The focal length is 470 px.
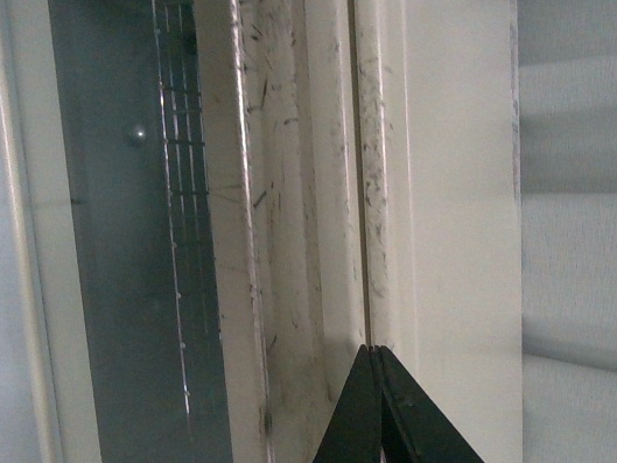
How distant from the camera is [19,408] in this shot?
0.231m

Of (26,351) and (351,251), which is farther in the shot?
(26,351)

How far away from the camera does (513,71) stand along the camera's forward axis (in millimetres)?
246

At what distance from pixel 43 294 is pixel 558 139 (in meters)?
0.291

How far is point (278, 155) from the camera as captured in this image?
9.6 centimetres

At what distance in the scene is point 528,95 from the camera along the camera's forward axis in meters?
0.262

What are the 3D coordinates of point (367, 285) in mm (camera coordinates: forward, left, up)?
(105, -14, -12)

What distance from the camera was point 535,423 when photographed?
27.8cm

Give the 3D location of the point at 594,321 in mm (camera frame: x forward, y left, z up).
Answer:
(253, -160, -50)

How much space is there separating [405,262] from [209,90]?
5.6cm

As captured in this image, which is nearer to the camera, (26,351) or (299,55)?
(299,55)

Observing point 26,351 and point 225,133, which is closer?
point 225,133

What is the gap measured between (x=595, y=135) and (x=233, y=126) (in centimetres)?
23.9

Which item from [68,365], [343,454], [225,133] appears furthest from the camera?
[68,365]

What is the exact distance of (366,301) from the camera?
0.346ft

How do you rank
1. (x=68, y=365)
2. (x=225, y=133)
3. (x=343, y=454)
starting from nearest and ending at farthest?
(x=343, y=454), (x=225, y=133), (x=68, y=365)

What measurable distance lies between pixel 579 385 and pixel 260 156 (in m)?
0.256

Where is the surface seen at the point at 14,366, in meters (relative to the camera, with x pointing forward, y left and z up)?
(0.231, 0.147, -0.068)

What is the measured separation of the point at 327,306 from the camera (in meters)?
0.105

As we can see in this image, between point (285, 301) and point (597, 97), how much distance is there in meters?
0.232

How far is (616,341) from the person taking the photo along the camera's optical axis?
0.819 feet

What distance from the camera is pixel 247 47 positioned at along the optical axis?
90 mm

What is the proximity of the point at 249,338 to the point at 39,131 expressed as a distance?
0.197 m
